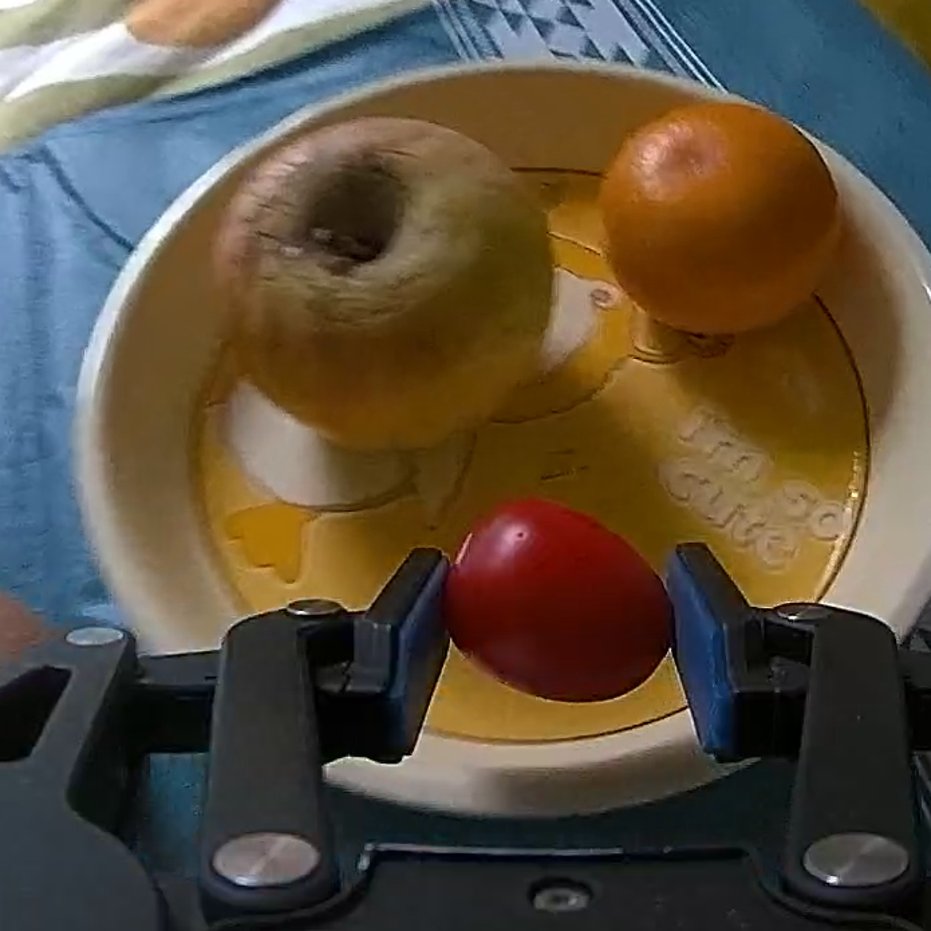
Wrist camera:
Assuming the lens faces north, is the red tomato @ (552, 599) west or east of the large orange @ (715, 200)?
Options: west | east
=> west
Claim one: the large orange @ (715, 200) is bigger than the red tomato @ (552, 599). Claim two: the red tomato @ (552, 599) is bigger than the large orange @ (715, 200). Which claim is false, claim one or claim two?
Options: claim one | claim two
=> claim two
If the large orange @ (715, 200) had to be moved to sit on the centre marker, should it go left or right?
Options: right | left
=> left
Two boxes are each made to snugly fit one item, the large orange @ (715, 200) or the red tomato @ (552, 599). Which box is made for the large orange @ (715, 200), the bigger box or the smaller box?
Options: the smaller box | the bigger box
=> the bigger box
